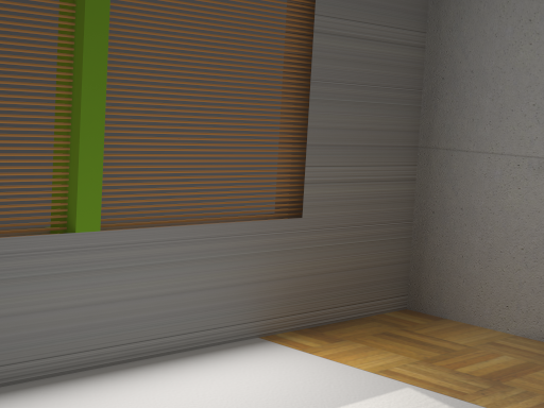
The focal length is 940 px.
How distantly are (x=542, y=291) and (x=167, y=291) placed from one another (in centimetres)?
227

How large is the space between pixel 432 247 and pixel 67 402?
288cm

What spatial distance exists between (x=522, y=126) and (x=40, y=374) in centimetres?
312

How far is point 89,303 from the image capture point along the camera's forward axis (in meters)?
4.46

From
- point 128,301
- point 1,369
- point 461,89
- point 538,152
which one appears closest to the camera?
point 1,369

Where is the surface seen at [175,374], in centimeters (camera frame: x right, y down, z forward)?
(-46, 81, 451)

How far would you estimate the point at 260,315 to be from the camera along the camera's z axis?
529cm

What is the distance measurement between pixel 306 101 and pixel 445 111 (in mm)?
1059

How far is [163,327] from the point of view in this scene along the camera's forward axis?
4.80 meters

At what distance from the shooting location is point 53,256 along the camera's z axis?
4291 mm

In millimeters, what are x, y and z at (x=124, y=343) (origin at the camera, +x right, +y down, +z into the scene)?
(-720, 683, 4637)

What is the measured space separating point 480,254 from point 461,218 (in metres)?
0.26

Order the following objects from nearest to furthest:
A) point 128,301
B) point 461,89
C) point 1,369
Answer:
point 1,369, point 128,301, point 461,89

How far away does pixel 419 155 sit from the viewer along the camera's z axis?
20.2 feet

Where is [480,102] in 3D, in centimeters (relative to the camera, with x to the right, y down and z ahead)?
(130, -63, 581)

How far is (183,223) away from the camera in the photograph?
5109 mm

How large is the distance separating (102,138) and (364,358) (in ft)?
5.91

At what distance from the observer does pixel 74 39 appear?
4.32 meters

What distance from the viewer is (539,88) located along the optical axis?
5525 millimetres

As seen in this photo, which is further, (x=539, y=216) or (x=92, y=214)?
(x=539, y=216)

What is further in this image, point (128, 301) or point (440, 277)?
point (440, 277)

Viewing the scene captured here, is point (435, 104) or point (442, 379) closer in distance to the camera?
point (442, 379)

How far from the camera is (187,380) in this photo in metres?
4.42
